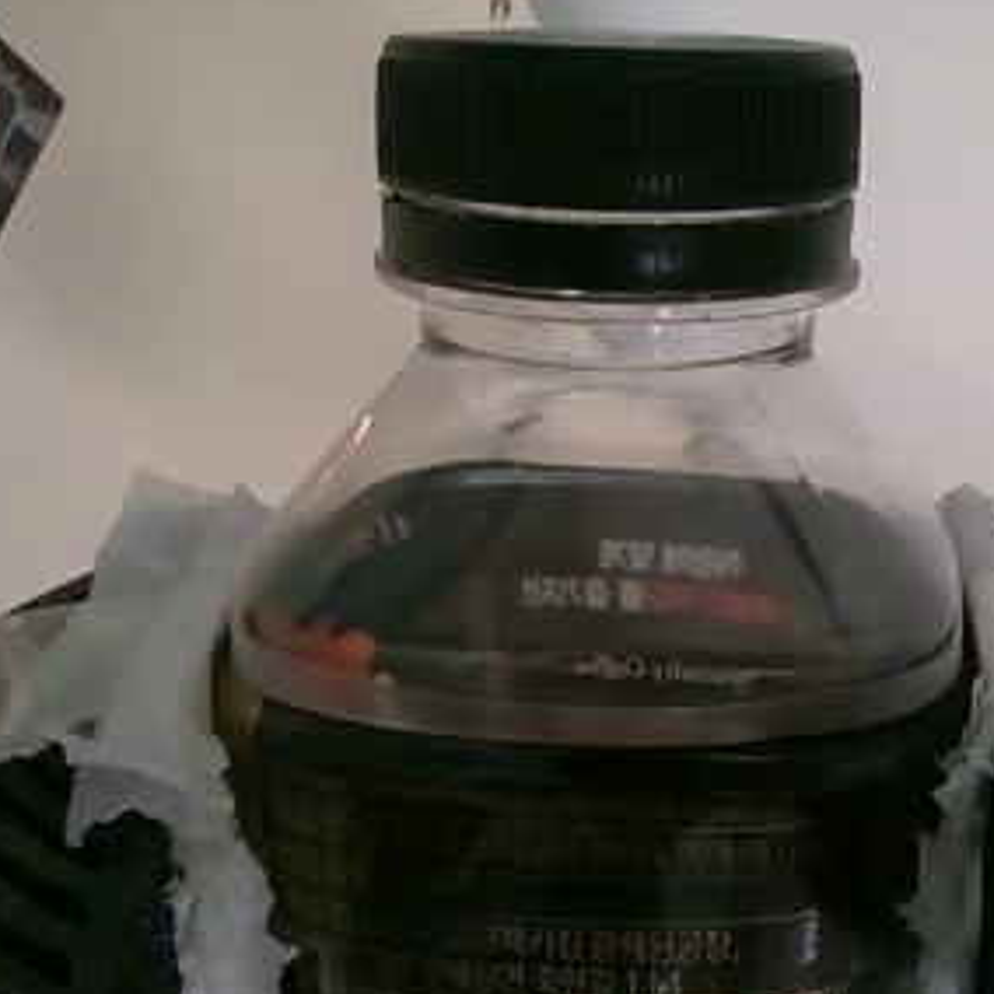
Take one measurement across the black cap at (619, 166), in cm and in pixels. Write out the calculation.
Real span ~ 1.7 cm
Opposite edges: (619, 36), (619, 292)
Apparent span = 292 - 36 = 256 px
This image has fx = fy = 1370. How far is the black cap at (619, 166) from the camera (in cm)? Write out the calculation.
Depth = focal length * real span / apparent span = 1370 * 1.7 / 256 = 9.1 cm
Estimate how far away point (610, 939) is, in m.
0.09
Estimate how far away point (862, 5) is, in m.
0.61
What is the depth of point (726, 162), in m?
0.09
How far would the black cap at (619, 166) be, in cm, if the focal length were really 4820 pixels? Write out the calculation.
Depth = focal length * real span / apparent span = 4820 * 1.7 / 256 = 32.0 cm
